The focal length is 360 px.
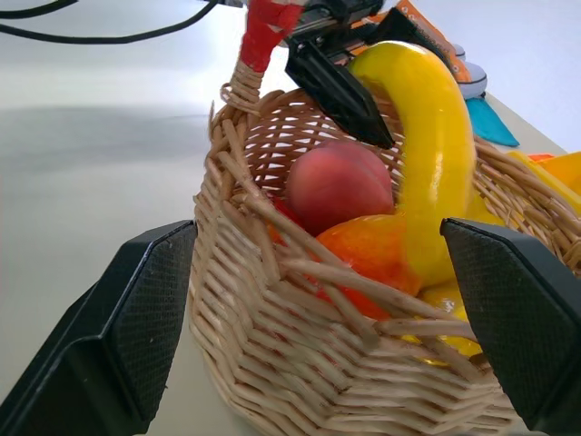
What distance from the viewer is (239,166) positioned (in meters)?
0.144

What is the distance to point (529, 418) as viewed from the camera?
0.067 m

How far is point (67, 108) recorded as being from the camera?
32.4 cm

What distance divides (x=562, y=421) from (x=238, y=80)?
0.501 feet

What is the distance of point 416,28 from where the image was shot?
0.773ft

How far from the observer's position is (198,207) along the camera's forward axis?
0.161 meters

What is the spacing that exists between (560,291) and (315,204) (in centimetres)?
15.4

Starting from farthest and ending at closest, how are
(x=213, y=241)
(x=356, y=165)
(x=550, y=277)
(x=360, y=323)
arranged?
(x=356, y=165)
(x=213, y=241)
(x=360, y=323)
(x=550, y=277)

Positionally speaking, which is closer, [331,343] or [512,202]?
[331,343]

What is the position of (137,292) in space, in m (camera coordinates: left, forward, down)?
(0.027, 0.065, 0.013)

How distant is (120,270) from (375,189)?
17.0 centimetres

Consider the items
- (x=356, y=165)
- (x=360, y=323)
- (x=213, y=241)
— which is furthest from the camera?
(x=356, y=165)

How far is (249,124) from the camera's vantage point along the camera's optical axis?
173 mm

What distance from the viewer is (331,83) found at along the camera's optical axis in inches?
8.12

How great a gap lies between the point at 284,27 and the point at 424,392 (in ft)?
0.469

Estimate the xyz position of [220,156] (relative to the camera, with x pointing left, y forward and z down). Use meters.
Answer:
(0.027, 0.150, -0.026)

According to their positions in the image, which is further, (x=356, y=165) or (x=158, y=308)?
(x=356, y=165)

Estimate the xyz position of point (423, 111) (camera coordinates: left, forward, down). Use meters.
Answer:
(-0.068, 0.175, -0.052)

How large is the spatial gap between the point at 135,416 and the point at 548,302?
0.250 ft

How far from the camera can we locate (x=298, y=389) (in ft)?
0.451

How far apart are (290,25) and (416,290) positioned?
0.414 ft

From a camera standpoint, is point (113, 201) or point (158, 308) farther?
point (113, 201)

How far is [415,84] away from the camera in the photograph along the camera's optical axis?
0.180 m
